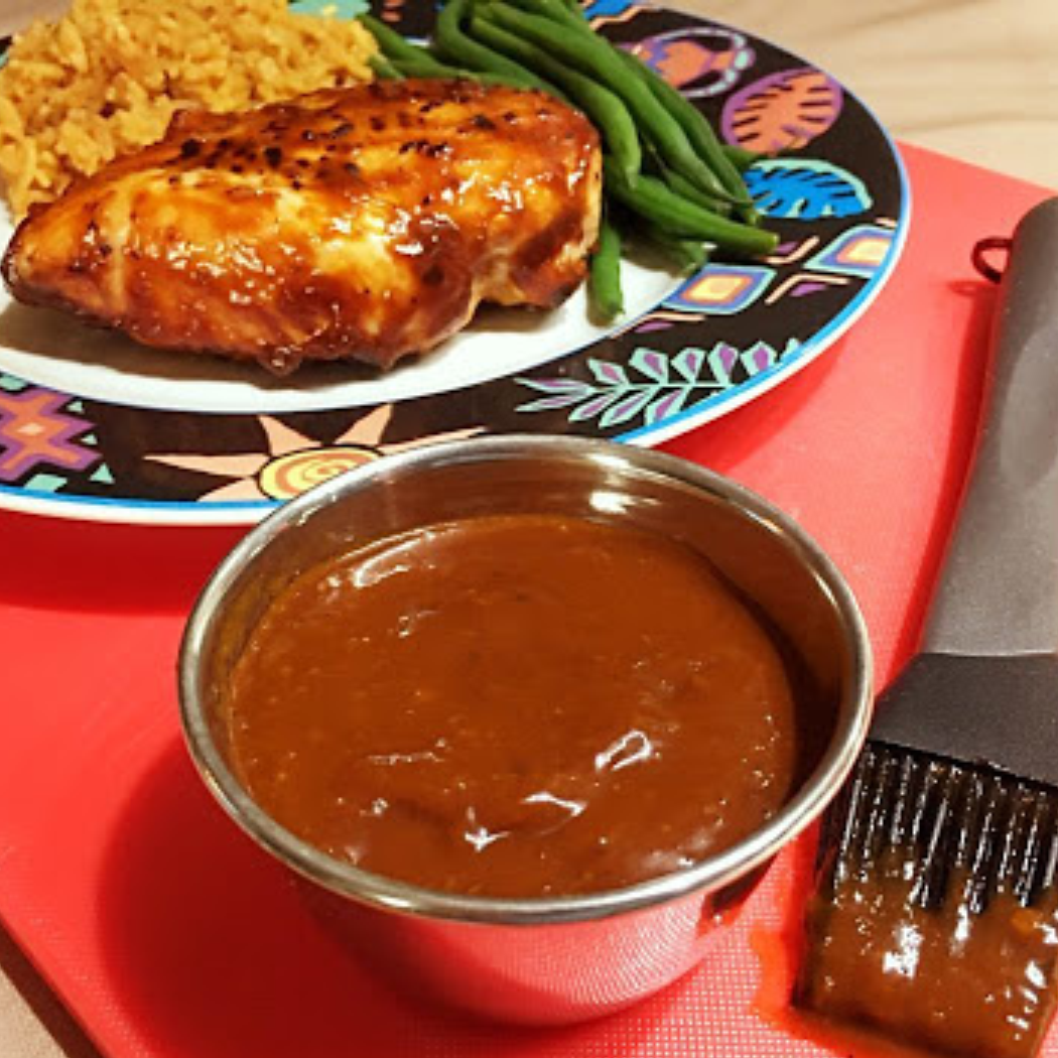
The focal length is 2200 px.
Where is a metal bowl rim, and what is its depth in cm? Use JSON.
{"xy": [560, 902], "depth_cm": 32.3}
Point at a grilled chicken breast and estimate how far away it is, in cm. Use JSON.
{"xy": [324, 222], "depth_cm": 48.7}
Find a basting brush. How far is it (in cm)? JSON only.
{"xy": [983, 711], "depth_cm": 37.9}
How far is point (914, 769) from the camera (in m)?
0.372
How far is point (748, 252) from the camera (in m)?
0.528
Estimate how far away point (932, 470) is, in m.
0.483
